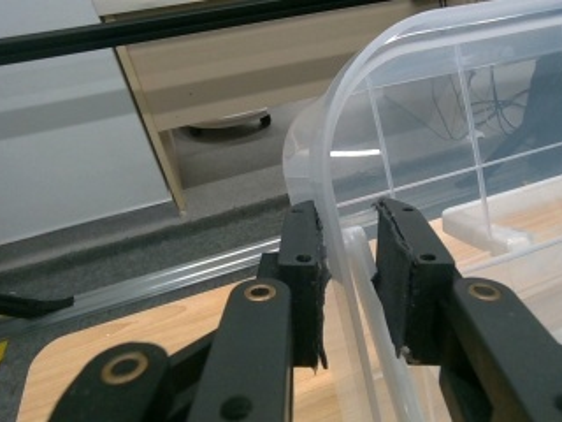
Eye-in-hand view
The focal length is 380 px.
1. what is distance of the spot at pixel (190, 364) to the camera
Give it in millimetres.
It's 68 millimetres away.
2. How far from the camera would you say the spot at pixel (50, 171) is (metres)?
Around 1.198 metres.
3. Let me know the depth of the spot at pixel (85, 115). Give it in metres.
Somewhere near 1.132 metres.
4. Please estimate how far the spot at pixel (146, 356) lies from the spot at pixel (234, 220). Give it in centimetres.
My estimate is 130.7 centimetres.
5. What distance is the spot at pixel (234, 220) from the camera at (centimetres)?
The spot at pixel (234, 220) sits about 136.0 centimetres away.
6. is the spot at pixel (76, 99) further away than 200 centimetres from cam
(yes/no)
no
